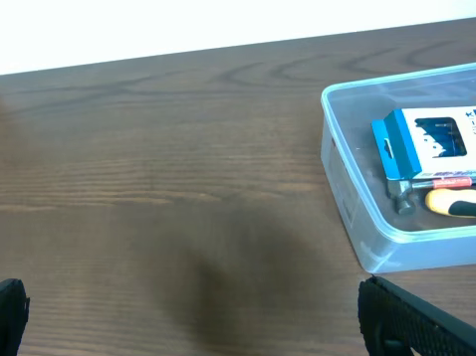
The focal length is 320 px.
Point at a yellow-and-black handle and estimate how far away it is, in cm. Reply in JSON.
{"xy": [468, 203], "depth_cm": 31.0}
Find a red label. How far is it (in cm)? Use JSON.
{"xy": [452, 182], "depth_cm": 32.9}
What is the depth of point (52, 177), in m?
0.462
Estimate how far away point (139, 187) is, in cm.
42.6
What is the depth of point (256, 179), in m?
0.405
